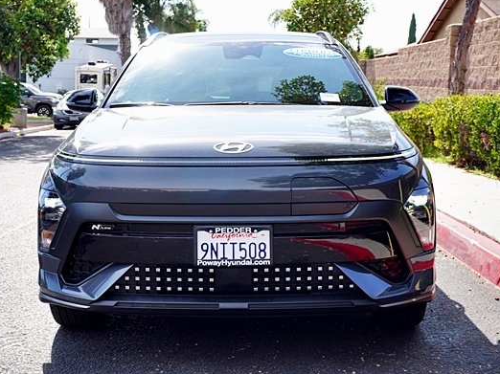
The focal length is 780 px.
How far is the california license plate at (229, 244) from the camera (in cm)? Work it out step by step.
Opposite edges: (195, 246), (271, 246)
Actual size: about 29.9 cm
Size in pixels = 271 - 195 = 76 px
Depth = focal length * actual size / size in pixels = 780 * 29.9 / 76 = 306.9 cm
